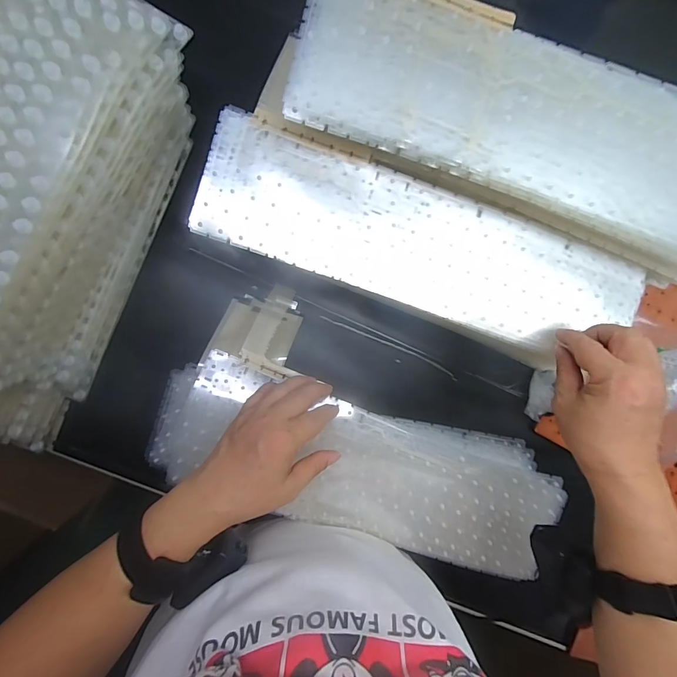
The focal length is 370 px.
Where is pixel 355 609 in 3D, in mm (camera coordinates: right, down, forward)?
(13, 207, 282)

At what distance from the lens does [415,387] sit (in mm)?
492

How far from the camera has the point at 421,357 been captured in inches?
19.26

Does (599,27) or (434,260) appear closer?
(434,260)

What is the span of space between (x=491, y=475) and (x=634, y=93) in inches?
14.59

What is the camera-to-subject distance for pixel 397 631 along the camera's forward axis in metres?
0.274

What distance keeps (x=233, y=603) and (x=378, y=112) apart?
40.2 cm

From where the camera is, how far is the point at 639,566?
0.277m

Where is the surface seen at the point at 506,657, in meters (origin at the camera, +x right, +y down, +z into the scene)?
(0.212, 0.401, 0.463)

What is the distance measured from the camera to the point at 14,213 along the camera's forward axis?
301mm

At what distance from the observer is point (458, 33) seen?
282 mm

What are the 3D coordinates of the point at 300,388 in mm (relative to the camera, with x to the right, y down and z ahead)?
(-38, 48, 359)

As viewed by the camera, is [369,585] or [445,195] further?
[445,195]

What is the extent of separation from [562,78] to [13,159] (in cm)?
44.2

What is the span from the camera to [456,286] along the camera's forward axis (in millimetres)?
348

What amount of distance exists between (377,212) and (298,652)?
346 millimetres

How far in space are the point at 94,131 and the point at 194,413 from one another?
0.269 metres

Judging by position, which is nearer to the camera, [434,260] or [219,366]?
[434,260]

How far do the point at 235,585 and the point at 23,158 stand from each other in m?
0.388

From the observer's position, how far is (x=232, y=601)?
29.4 cm

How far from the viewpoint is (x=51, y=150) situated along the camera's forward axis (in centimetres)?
29.7
